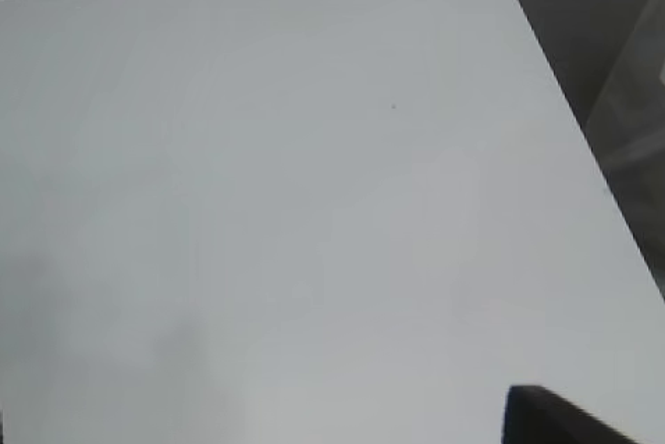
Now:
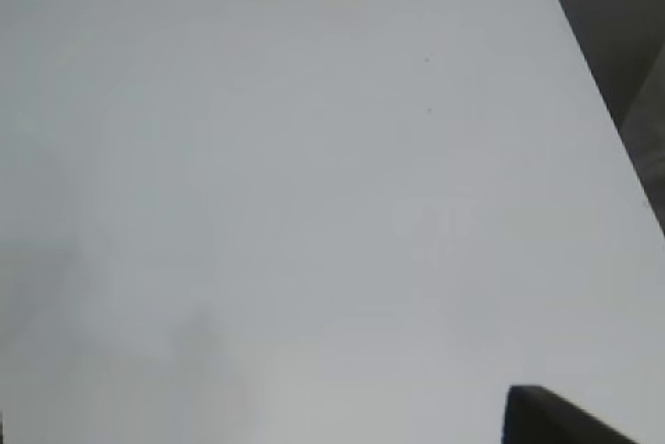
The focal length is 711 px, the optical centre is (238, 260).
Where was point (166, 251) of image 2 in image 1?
[140, 257]
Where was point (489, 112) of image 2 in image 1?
[455, 107]
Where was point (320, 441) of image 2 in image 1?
[304, 442]
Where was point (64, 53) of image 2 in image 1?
[28, 61]
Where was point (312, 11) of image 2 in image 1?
[277, 12]
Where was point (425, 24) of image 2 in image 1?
[389, 22]
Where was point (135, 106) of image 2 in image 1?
[103, 112]
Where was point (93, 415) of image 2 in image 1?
[73, 427]
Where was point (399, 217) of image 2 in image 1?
[373, 215]
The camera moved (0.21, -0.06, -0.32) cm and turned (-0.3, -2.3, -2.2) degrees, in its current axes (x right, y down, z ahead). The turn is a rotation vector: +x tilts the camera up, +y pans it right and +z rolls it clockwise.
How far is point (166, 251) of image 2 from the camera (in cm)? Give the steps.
In image 1: (140, 257)
Lens distortion: small
Corrected for the turn = (140, 257) rotated by (0.3, 2.3, 2.2) degrees = (169, 250)
Shift in x = 169 − 166 = 3 px, too small to triangulate
Depth ≈ 44.0 cm
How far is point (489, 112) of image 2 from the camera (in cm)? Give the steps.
In image 1: (455, 107)
Lens distortion: small
Corrected for the turn = (455, 107) rotated by (0.3, 2.3, 2.2) degrees = (493, 110)
Shift in x = 493 − 489 = 4 px, too small to triangulate
Depth ≈ 49.8 cm
